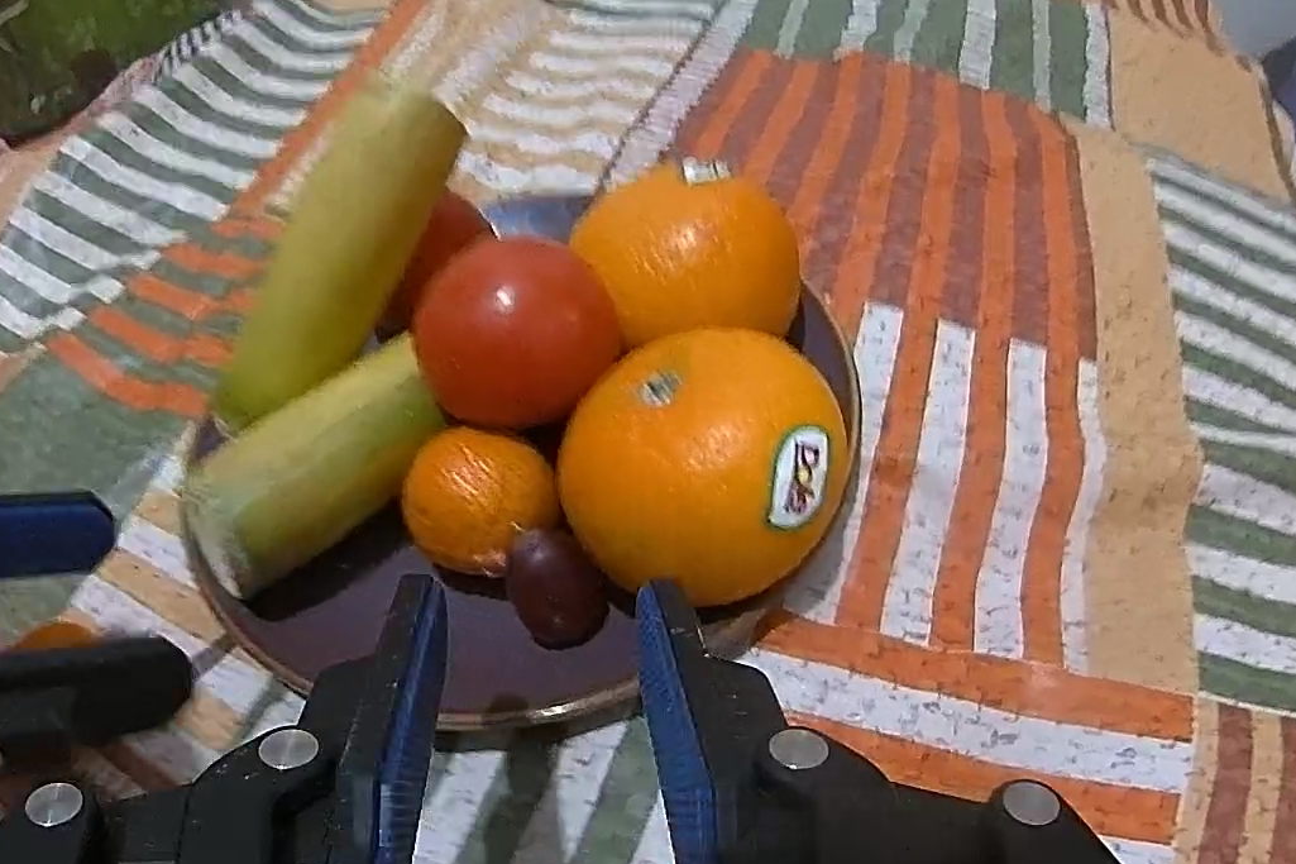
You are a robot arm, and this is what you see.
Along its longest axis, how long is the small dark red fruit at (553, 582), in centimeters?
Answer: 2.8 centimeters or so.
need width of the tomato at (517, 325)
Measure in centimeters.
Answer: About 4.3 centimeters.
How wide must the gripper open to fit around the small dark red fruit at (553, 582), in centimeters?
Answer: Around 2.0 centimeters, I'd say.
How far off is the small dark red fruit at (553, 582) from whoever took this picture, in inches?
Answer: It's 6.4 inches away.
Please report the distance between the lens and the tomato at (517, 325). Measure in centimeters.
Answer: Looks like 16.7 centimeters.
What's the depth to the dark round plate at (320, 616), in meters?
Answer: Roughly 0.187 meters.
